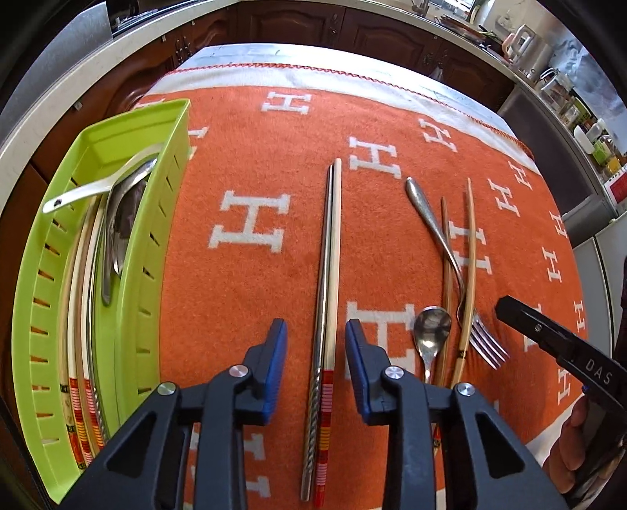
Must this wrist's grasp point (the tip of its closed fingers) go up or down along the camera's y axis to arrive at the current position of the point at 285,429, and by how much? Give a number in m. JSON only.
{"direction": "down", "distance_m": 0.053}

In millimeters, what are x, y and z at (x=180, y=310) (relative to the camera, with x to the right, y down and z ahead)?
(-76, 25, 124)

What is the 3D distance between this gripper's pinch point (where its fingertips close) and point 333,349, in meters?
0.016

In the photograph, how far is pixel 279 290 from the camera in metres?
0.137

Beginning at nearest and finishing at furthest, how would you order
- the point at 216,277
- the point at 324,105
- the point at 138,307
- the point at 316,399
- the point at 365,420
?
the point at 365,420
the point at 138,307
the point at 316,399
the point at 216,277
the point at 324,105

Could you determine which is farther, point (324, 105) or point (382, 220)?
point (324, 105)

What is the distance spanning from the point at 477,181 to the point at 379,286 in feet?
0.602

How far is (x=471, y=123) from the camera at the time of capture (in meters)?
0.266

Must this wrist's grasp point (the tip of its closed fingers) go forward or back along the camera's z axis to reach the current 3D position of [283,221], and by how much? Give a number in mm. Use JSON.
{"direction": "forward", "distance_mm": 23}

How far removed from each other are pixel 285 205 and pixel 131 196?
104 millimetres

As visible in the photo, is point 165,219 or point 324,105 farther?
point 324,105

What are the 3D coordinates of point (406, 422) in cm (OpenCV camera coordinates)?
(2.7, 4.4, 5.4)

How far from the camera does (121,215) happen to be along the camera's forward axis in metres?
0.111

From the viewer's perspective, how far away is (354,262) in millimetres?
150

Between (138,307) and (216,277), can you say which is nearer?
(138,307)

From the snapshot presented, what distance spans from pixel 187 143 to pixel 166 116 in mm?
31

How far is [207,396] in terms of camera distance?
0.064 m

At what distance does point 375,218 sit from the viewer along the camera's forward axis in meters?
0.165

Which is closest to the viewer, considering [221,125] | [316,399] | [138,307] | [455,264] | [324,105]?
[138,307]

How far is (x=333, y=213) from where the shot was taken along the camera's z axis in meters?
0.155

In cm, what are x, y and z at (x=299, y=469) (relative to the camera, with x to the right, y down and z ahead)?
(-0.7, 11.3, 10.0)

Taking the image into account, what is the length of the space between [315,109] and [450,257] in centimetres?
18.6

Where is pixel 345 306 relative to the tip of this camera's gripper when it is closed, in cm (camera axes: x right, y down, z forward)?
(2.0, -1.2, 0.8)

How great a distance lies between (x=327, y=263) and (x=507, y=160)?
0.346 metres

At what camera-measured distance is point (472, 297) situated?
0.144 m

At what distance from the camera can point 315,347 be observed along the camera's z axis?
12.6 cm

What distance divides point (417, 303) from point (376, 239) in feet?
0.165
